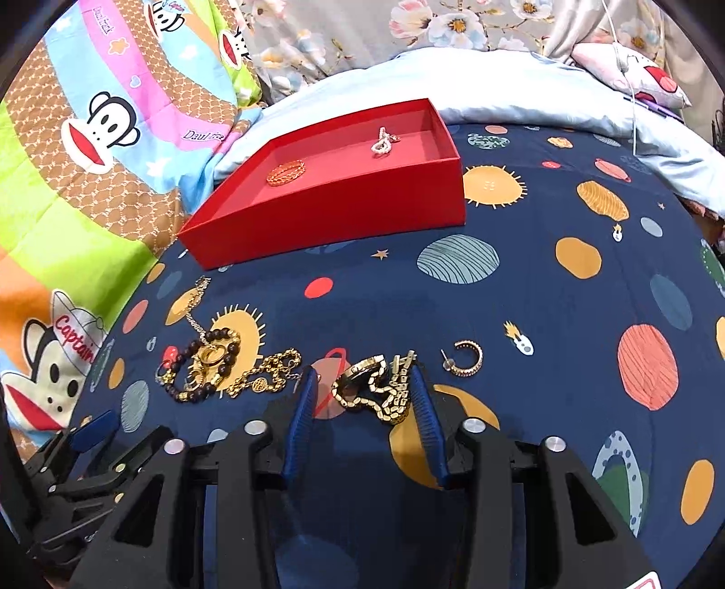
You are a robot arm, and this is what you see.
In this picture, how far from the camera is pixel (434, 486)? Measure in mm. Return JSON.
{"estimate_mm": 93}
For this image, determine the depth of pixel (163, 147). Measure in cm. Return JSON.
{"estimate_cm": 42.4}
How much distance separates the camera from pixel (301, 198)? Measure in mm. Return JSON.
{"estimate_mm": 174}
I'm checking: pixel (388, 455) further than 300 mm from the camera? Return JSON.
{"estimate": false}
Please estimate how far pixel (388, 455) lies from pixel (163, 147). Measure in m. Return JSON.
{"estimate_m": 0.685}
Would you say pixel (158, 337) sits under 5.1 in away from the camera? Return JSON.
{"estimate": false}
